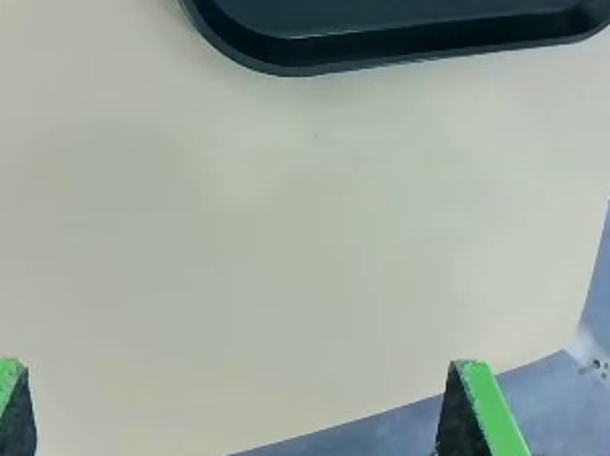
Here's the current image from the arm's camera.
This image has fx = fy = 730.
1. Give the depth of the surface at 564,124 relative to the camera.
roughly 408 mm
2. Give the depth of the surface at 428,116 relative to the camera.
roughly 364 mm
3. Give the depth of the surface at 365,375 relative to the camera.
roughly 432 mm
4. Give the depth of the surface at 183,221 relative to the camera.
roughly 333 mm
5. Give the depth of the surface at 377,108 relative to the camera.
roughly 348 mm
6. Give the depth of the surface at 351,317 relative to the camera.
roughly 403 mm
